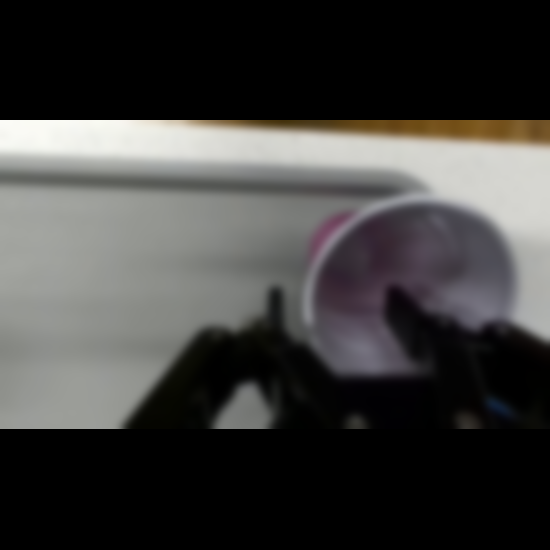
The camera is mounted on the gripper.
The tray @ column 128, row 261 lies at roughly 24.3 cm from the camera.
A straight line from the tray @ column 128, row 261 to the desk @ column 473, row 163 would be 27.6 cm long.
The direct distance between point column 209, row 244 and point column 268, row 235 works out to 4.5 cm.
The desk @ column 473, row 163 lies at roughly 24.2 cm from the camera.
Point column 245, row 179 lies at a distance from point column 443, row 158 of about 15.2 cm.
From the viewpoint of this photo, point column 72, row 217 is 23.1 cm away.
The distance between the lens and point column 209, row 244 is 24.3 cm.
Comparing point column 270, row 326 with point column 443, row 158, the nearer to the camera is point column 270, row 326.
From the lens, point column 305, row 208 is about 24.1 cm away.
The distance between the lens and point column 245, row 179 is 21.9 cm.
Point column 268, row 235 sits 24.5 cm from the camera.
